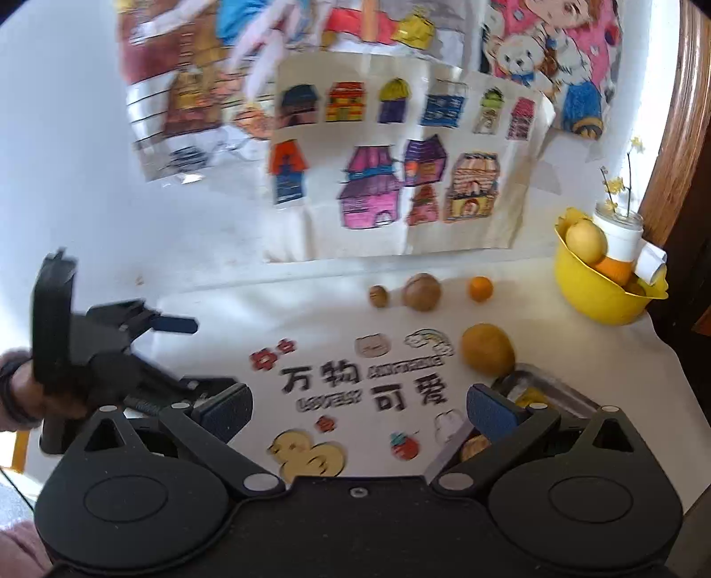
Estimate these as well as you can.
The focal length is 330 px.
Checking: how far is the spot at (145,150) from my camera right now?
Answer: approx. 28.7 centimetres
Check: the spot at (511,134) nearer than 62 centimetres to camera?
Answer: yes
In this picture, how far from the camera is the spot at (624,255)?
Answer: approx. 34.5 centimetres
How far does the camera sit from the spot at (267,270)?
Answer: approx. 44.3 centimetres
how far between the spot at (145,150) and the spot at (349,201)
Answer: approx. 25.7 centimetres
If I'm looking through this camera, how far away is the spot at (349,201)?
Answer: approx. 39.3 centimetres
